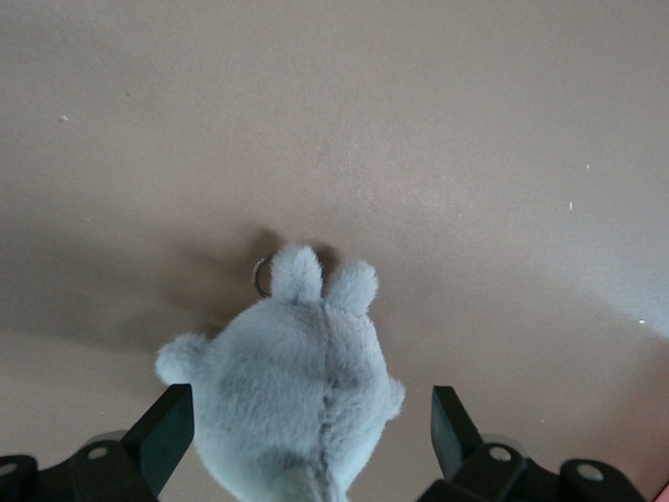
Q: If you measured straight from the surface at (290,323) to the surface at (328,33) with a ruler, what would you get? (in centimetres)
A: 12.3 centimetres.
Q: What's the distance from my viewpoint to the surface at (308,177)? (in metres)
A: 0.188 metres.
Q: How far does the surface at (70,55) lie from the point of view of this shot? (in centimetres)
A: 14.7 centimetres.
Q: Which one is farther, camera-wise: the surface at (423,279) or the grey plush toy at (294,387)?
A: The surface at (423,279).
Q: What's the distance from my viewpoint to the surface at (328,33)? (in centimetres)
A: 17.2 centimetres.
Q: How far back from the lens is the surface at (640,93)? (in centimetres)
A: 23.5 centimetres.
